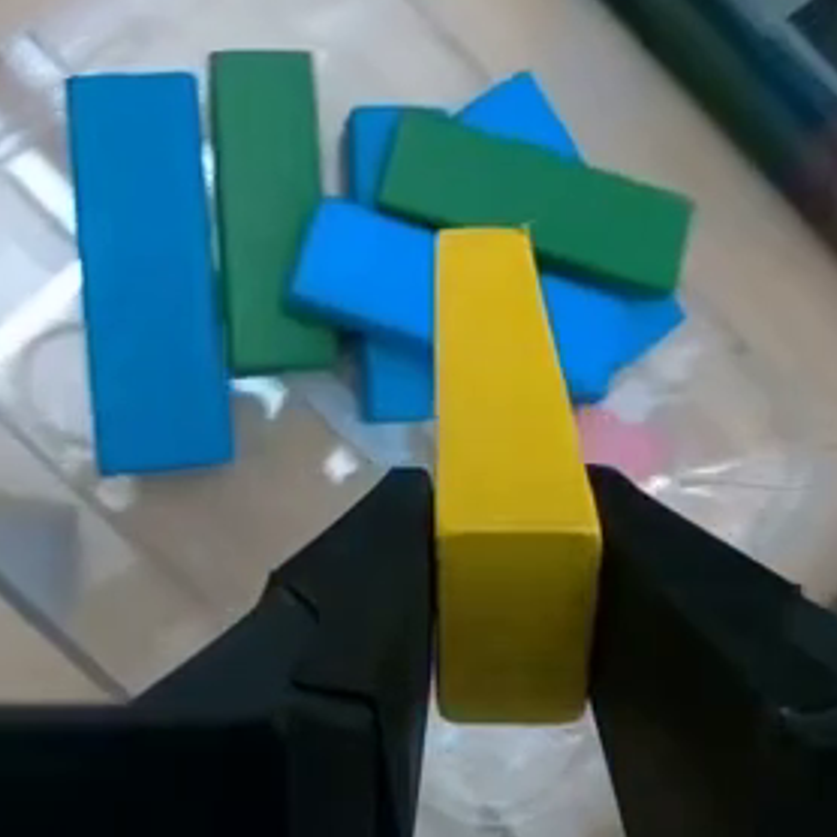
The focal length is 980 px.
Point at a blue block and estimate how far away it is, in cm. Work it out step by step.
Pixel: (152, 299)
Edge pixels: (131, 77), (166, 467)
Span in pixels = √((166 − 131)² + (467 − 77)²) = 392 px
Actual span ≈ 8.8 cm
Depth = focal length × actual span ÷ span in pixels = 980 × 8.8 ÷ 392 = 22.0 cm
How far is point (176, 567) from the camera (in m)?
0.23
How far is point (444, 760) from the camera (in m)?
0.24
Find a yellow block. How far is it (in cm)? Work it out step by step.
Pixel: (519, 537)
Edge pixels: (438, 475), (585, 475)
Span in pixels = 585 − 438 = 147 px
Actual span ≈ 1.4 cm
Depth = focal length × actual span ÷ span in pixels = 980 × 1.4 ÷ 147 = 9.3 cm
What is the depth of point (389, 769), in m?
0.06
